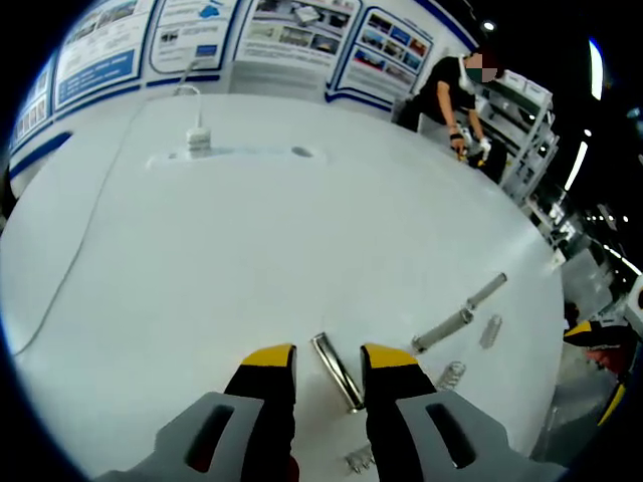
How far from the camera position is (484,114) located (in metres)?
1.597

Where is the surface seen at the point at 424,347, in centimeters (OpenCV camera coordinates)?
(8.1, 8.4, 14.7)

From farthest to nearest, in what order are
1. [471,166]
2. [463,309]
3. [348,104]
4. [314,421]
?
[348,104]
[471,166]
[463,309]
[314,421]

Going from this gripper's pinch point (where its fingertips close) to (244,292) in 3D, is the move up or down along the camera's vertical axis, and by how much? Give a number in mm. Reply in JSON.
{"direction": "up", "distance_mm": 24}

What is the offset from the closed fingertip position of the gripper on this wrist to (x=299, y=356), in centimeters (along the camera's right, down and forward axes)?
(-2.0, 1.5, 1.1)

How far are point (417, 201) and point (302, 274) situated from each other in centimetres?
26.8

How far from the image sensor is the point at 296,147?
13.65 inches

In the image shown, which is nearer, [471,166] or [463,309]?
[463,309]

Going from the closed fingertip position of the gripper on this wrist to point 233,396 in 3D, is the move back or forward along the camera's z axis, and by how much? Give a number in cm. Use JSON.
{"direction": "back", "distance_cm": 5.8}

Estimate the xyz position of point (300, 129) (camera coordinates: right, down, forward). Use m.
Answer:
(-0.056, -0.264, 0.429)

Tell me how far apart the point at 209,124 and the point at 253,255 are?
0.358m

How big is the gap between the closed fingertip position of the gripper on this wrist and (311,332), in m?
0.029

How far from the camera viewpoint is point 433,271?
22.7cm

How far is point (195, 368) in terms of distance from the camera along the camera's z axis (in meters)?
0.098

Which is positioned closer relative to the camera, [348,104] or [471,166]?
[471,166]

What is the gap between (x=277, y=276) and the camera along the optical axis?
0.164 metres

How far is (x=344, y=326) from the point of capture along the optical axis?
0.151m

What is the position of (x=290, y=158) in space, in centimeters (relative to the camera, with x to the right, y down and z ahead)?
(-5.4, -13.6, 30.9)

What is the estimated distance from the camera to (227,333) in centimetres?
12.1

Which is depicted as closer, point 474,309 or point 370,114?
point 474,309

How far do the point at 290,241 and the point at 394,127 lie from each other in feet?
3.301

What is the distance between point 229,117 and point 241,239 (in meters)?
0.385

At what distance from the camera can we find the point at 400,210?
0.298 meters

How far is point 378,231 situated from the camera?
24.5cm

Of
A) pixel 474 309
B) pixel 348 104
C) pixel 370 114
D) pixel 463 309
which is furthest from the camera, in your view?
pixel 370 114

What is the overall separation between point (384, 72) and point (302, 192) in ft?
7.723

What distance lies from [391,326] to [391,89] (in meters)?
2.582
